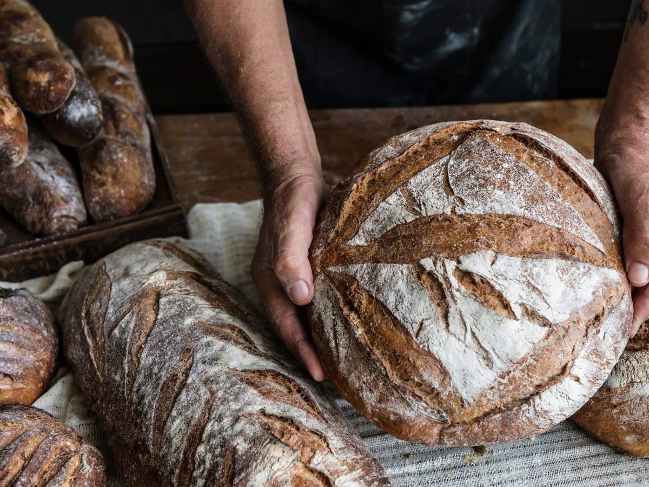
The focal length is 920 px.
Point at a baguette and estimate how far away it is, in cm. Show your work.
Pixel: (122, 124)
Endpoints: (104, 19), (124, 215)
Size in pixels = √((124 - 104)² + (215 - 19)²) = 197 px
Actual size ≈ 25.0 cm
Depth = focal length · actual size / size in pixels = 920 · 25.0 / 197 = 116.8 cm
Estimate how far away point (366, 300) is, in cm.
86.5
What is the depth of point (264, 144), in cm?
104.2
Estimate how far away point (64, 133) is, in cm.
109.6
